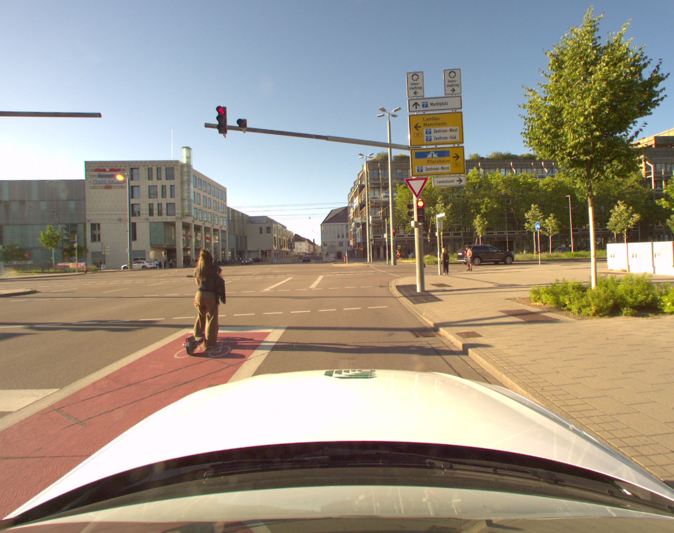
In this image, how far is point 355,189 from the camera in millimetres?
73823

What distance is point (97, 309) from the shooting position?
9187 mm

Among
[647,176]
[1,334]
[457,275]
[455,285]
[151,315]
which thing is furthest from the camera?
[647,176]

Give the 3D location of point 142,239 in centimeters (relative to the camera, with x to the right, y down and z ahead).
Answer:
(-3777, -524, 6198)

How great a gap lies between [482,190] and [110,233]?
235ft

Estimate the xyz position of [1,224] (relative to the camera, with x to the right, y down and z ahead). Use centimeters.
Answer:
(-6311, -781, 6066)

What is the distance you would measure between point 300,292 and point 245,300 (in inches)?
94.9

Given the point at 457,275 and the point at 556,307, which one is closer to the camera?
the point at 556,307

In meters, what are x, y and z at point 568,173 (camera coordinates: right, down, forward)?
(5.53, -2.19, 7.20)

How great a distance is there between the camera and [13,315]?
8.44 metres

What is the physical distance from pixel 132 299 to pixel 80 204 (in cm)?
6709

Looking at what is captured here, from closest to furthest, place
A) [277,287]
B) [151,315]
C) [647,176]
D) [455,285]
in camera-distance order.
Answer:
[151,315] < [455,285] < [277,287] < [647,176]

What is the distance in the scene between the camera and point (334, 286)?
1378 centimetres

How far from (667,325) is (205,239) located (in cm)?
7845

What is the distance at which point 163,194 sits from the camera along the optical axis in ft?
204

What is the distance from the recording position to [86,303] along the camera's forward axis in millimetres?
10498

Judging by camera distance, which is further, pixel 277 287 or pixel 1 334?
pixel 277 287

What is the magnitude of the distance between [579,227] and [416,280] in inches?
2875

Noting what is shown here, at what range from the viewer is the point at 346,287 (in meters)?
13.2

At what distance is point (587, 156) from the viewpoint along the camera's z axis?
269 inches

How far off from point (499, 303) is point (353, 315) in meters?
3.76

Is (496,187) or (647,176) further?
(647,176)

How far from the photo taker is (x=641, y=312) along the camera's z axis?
19.6 feet
